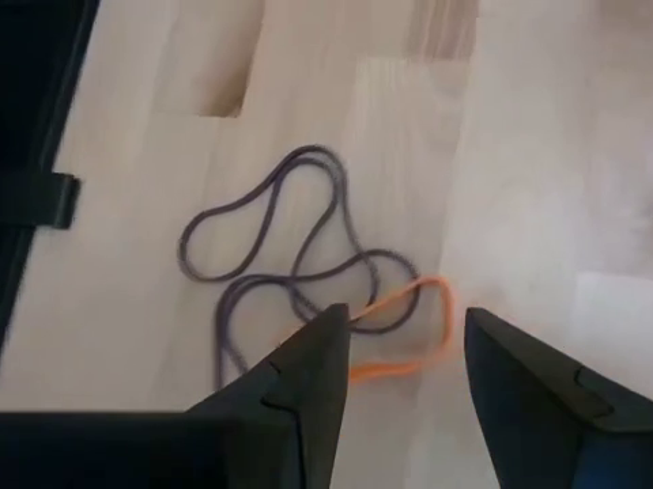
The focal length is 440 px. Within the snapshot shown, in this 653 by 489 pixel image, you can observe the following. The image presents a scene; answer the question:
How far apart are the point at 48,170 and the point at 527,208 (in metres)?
0.215

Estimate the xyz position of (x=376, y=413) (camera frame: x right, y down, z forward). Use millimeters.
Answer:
(18, 61, 157)

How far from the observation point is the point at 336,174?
0.579ft

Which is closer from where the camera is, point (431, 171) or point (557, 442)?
point (557, 442)

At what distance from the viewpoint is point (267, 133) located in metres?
0.189

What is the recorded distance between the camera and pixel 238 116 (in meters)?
0.195

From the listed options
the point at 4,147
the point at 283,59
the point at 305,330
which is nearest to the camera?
the point at 305,330

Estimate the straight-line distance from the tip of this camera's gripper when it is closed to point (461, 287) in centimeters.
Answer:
5.5

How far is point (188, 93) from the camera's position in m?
0.204

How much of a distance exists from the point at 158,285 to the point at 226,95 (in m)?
0.087

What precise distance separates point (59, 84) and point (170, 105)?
0.211 ft

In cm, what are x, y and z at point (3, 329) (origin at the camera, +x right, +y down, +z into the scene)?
(-14.5, 3.8, 21.1)

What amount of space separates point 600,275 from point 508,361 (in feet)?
0.296

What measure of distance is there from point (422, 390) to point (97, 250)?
0.152 m

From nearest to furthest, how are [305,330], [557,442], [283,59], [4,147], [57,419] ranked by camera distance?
1. [57,419]
2. [557,442]
3. [305,330]
4. [283,59]
5. [4,147]

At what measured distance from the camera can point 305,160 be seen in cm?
18.1

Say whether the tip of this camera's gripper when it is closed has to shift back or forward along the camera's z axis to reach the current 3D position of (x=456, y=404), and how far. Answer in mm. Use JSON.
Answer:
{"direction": "forward", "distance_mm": 42}

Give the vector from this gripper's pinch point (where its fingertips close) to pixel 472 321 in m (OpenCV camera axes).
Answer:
(0.011, -0.002, -0.012)

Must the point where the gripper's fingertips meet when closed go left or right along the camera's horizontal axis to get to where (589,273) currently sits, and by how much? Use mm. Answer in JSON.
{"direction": "right", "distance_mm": 69}

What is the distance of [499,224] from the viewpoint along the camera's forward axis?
0.507 feet

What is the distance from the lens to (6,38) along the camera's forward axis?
0.242 meters

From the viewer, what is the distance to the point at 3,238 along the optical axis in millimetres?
217

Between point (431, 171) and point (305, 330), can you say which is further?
point (431, 171)

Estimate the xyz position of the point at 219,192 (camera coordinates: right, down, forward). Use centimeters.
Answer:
(-4.4, -2.2, 19.1)

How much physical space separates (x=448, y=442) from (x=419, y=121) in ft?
0.390

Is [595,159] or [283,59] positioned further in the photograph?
[283,59]

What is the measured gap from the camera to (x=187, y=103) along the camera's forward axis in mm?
204
